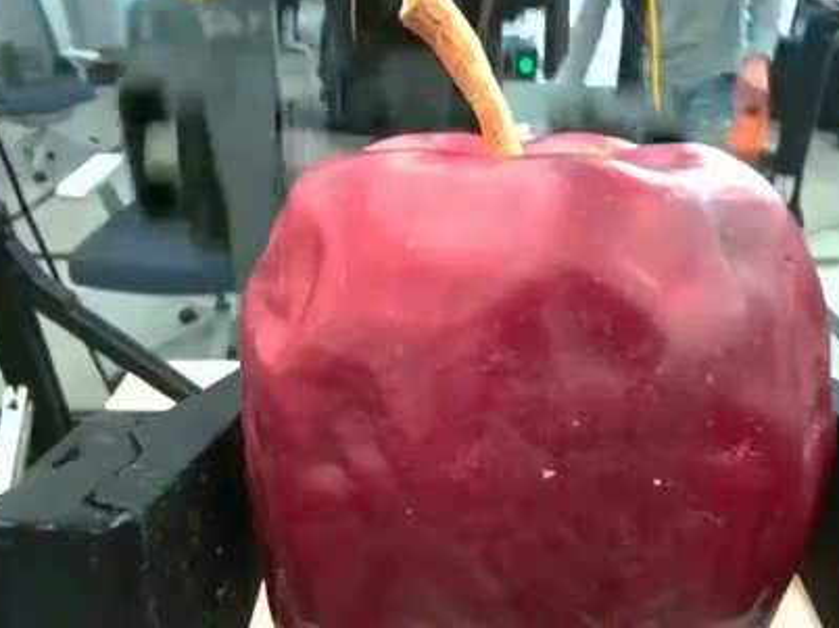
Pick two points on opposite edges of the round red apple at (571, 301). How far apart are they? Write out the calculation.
Real size ≈ 6.6 cm
Edges: (245, 301), (823, 301)
Apparent size = 823 − 245 = 578 px
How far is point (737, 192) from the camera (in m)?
0.077
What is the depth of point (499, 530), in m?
0.069
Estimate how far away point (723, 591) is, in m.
0.073
